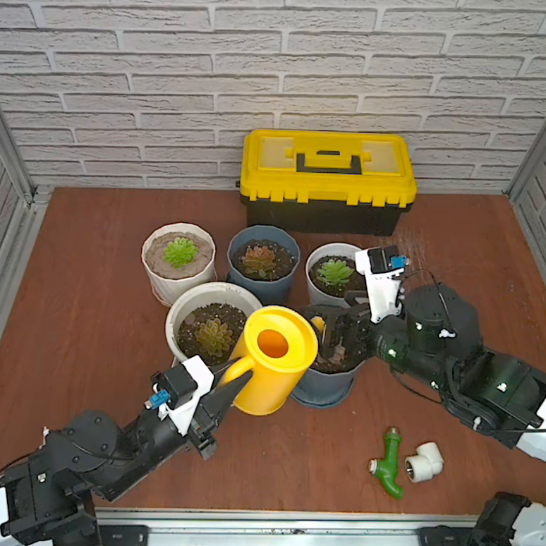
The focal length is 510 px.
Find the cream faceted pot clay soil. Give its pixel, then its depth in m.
(177, 257), 0.952 m
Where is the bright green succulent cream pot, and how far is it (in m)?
(180, 252), 0.956 m
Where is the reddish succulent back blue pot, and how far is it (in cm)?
(258, 259), 96.6 cm
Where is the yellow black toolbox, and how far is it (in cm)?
(320, 182), 101.9 cm
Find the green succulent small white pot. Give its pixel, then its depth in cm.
(334, 272), 95.1 cm
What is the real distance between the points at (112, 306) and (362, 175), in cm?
56.7
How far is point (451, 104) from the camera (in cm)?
108.6
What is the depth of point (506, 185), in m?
1.258
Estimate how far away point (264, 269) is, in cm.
97.5
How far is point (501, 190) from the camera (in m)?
1.274
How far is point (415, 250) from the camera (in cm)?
112.8
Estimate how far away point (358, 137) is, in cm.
109.0
